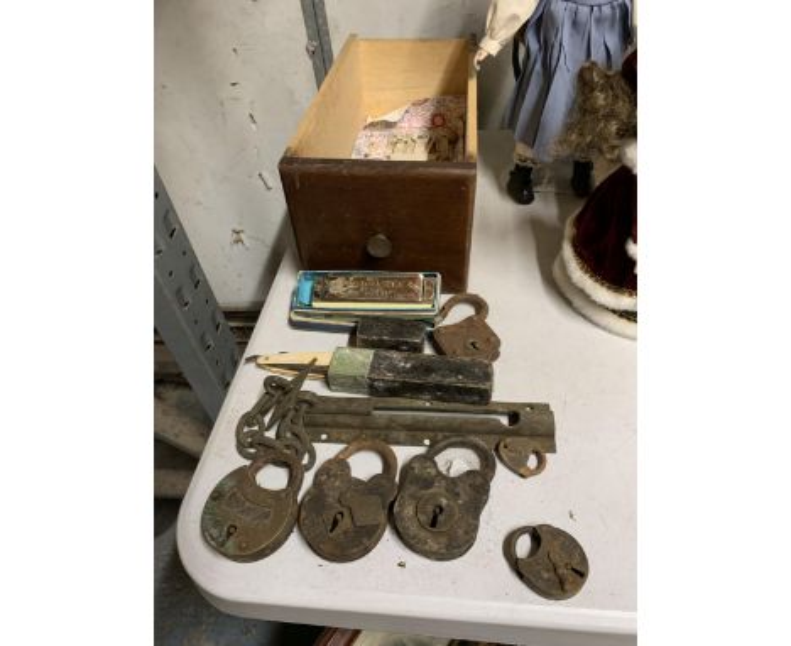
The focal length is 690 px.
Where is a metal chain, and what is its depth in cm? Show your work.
Position in the image: (279, 420)
Edge pixels: (254, 459), (303, 371)
Span in pixels = sqrt((303 - 254)**2 + (459 - 371)**2) = 101 px
Physical span ~ 7.7 cm
Distance from the camera = focal length * physical span / span in pixels = 690 * 7.7 / 101 = 52.6 cm
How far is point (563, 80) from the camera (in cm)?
62.7
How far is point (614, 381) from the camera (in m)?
0.543
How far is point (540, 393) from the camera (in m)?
0.539
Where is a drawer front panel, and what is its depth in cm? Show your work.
Position in the image: (382, 215)
Edge pixels: (286, 200), (470, 227)
Span in pixels = sqrt((470 - 286)**2 + (227 - 200)**2) = 186 px
Physical span ~ 15.6 cm
Distance from the camera = focal length * physical span / span in pixels = 690 * 15.6 / 186 = 57.9 cm
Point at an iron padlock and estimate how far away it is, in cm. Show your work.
Position in the image: (349, 504)
Edge pixels: (321, 557), (381, 442)
Span in pixels = sqrt((381 - 321)**2 + (557 - 442)**2) = 130 px
Physical span ~ 8.7 cm
Distance from the camera = focal length * physical span / span in pixels = 690 * 8.7 / 130 = 46.2 cm
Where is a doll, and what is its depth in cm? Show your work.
Position in the image: (607, 207)
Edge pixels: (600, 325), (607, 71)
Span in pixels = sqrt((607 - 600)**2 + (325 - 71)**2) = 254 px
Physical span ~ 20.4 cm
Distance from the camera = focal length * physical span / span in pixels = 690 * 20.4 / 254 = 55.4 cm
